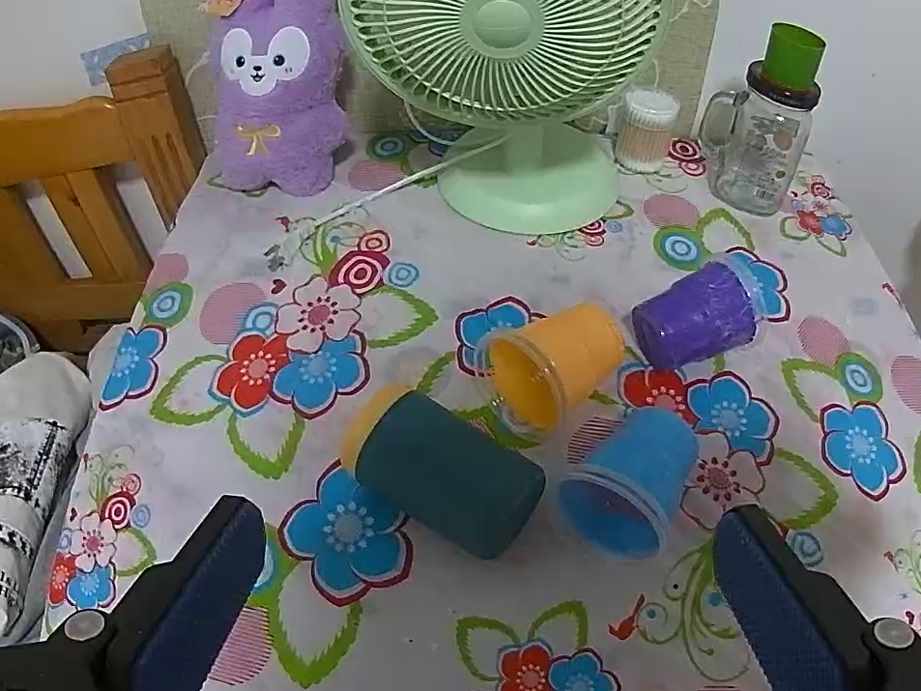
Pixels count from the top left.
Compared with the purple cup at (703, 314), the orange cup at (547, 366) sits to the left in the photo.
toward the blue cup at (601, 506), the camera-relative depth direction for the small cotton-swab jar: closer
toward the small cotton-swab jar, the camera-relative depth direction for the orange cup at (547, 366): farther
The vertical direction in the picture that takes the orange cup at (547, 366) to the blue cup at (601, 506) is down.
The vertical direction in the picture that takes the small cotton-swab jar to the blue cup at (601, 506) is down.
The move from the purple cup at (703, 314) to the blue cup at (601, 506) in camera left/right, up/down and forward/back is 0.08 m left, 0.12 m down and 0.03 m back.
